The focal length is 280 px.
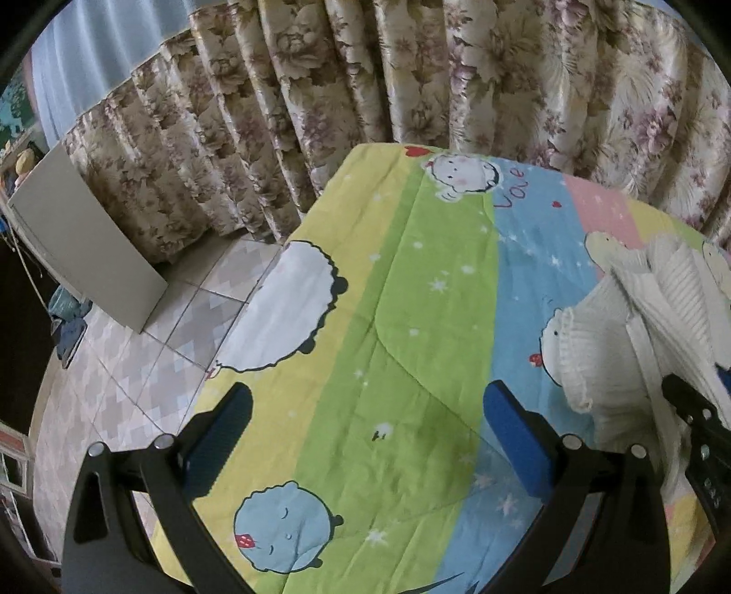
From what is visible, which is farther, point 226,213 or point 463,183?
point 226,213

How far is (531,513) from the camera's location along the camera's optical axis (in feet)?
0.395

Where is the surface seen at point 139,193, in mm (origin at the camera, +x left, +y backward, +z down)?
(1025, -897, -480)

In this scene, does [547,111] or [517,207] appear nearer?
[517,207]

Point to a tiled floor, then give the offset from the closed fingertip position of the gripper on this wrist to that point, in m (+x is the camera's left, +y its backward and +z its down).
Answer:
(137, 365), offset (1.031, -0.801, 0.262)

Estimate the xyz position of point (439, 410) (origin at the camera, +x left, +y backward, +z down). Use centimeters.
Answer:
(-5.0, -17.6, 7.5)

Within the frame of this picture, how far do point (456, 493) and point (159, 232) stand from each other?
146.4 cm

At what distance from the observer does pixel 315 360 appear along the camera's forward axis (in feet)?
0.688

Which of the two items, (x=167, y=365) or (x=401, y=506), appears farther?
(x=167, y=365)

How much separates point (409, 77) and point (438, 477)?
2.091 ft

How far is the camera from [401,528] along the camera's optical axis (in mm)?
133

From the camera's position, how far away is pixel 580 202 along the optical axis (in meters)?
0.273

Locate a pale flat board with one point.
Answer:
[92, 246]

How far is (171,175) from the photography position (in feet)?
3.053

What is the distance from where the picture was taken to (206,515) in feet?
0.467

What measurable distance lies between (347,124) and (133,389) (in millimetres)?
1299

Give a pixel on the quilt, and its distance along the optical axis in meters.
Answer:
[411,320], 0.218 meters

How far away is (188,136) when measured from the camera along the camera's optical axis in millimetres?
764

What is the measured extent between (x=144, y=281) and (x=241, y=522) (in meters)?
1.302

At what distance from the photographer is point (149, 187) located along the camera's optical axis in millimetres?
916
